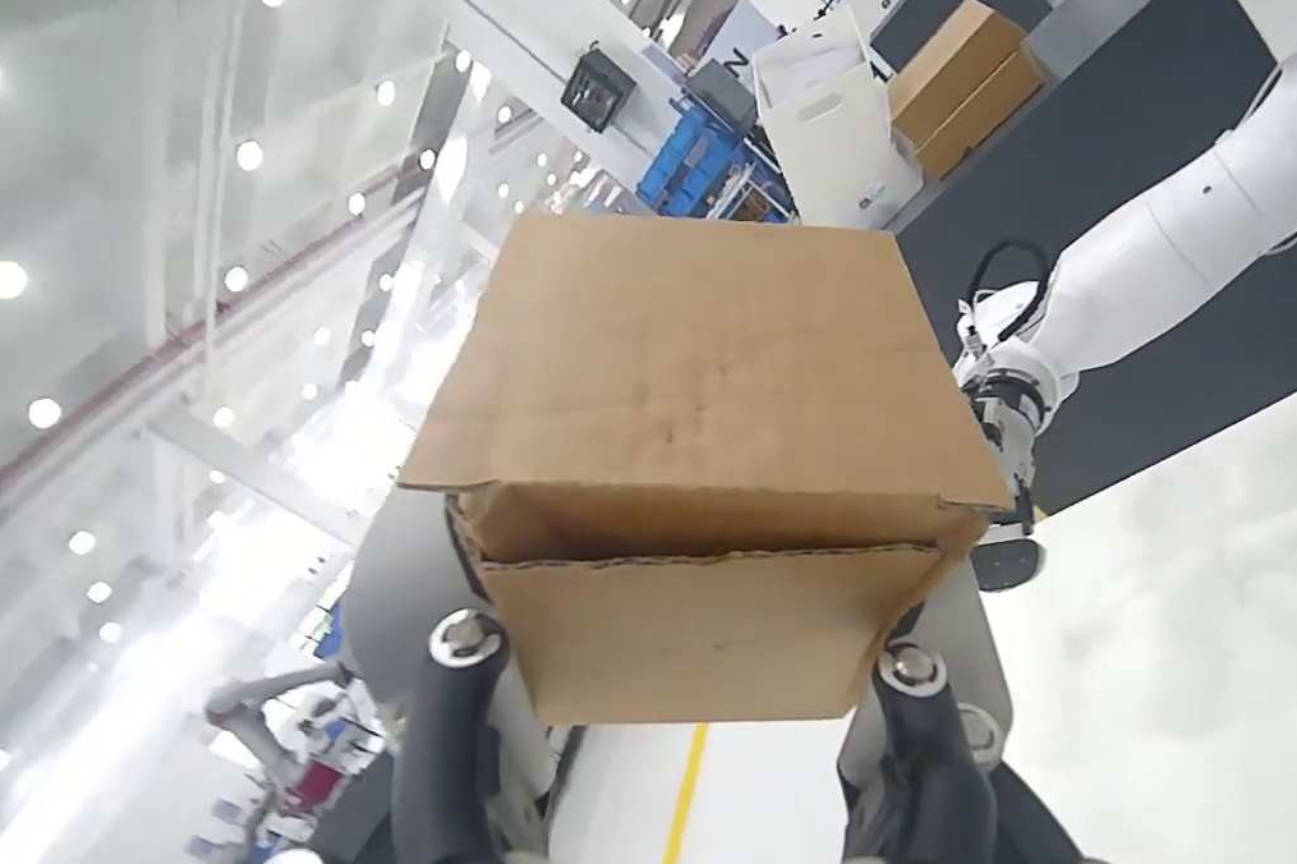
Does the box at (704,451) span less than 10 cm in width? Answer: yes
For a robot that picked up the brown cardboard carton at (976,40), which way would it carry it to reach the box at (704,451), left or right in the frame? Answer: left
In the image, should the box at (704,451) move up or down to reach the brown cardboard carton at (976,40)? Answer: up
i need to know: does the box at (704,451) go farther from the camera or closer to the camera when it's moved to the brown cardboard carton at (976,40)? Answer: farther
